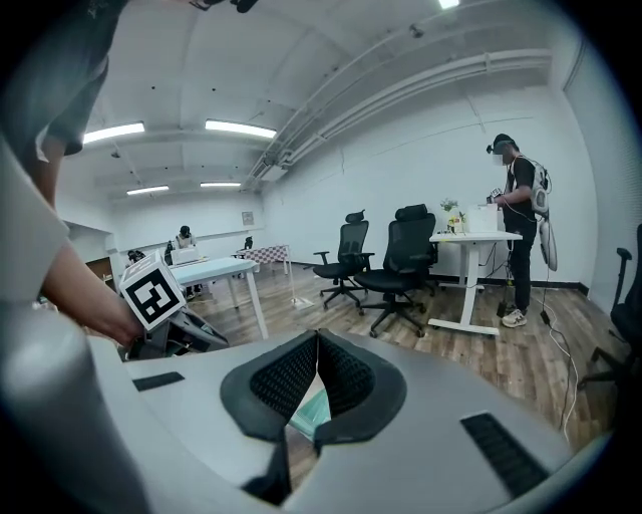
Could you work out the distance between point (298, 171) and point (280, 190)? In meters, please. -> 1.07 m.
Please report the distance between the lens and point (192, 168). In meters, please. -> 3.30 m.
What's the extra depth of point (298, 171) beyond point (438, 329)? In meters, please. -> 2.82 m.
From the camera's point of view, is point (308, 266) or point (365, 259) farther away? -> Point (308, 266).
